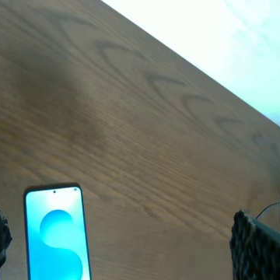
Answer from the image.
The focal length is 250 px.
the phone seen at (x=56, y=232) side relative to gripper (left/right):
left
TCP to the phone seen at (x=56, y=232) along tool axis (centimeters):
15.9
